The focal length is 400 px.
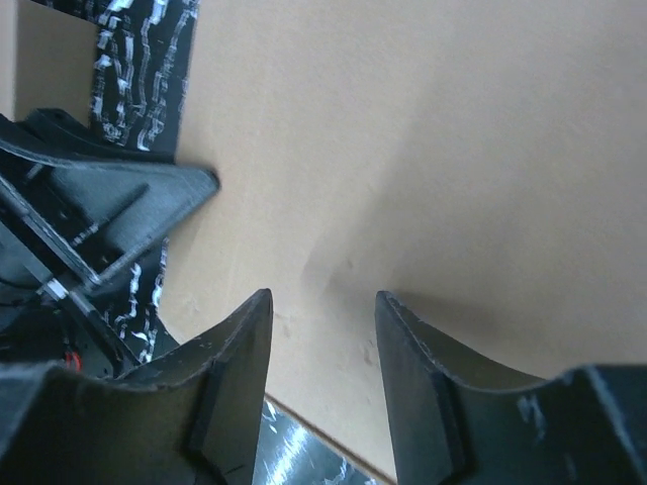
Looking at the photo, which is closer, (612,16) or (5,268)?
(612,16)

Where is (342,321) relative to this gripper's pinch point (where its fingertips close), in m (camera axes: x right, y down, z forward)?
(0.008, 0.012, 0.017)

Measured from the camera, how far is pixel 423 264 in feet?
0.47

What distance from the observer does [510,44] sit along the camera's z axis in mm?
121

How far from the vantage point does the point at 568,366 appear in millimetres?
123

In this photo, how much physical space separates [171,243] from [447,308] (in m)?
0.16

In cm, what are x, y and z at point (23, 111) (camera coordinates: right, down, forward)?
(-25.3, -11.3, 32.6)

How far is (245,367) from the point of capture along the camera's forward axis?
0.336 feet

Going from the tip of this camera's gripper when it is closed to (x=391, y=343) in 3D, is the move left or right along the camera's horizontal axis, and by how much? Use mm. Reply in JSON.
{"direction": "right", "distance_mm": 21}

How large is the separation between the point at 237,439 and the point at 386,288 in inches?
3.17

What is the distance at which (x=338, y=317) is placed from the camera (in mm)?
167

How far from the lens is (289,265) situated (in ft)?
0.58

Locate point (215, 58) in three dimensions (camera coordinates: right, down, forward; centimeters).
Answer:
(-5.5, -9.3, 19.3)

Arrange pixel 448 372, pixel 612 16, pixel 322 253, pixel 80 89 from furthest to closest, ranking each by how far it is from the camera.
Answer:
pixel 80 89 > pixel 322 253 > pixel 612 16 > pixel 448 372

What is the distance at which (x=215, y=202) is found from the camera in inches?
7.95

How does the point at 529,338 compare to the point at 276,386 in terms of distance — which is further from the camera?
the point at 276,386

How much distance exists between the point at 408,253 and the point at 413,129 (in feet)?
0.14

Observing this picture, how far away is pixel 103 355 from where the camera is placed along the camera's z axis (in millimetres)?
377

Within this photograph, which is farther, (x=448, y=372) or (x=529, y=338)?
(x=529, y=338)

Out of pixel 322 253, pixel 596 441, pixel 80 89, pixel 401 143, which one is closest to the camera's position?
pixel 596 441

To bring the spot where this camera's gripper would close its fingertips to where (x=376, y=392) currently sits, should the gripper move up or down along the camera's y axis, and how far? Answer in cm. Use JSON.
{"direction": "down", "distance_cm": 4.0}

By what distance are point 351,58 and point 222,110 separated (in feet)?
0.25

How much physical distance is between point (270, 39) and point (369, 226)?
0.09 metres

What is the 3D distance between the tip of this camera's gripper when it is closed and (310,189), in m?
0.05

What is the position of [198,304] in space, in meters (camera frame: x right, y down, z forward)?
(-0.071, 0.032, 0.217)

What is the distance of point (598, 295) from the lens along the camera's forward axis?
0.12 meters

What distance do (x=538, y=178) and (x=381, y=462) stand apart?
0.13 meters
